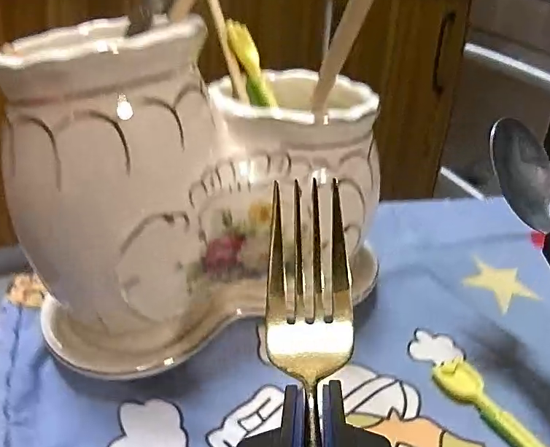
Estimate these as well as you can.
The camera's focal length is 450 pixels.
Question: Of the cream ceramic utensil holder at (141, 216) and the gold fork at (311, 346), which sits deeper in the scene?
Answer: The cream ceramic utensil holder

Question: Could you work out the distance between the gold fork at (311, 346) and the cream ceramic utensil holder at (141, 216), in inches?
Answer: About 2.9 inches

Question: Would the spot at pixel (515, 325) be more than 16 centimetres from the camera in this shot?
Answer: Yes

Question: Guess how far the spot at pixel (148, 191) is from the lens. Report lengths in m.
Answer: About 0.150 metres

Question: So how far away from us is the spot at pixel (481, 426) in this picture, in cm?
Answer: About 17.9 centimetres

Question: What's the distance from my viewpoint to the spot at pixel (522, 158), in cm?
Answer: About 17.4 centimetres

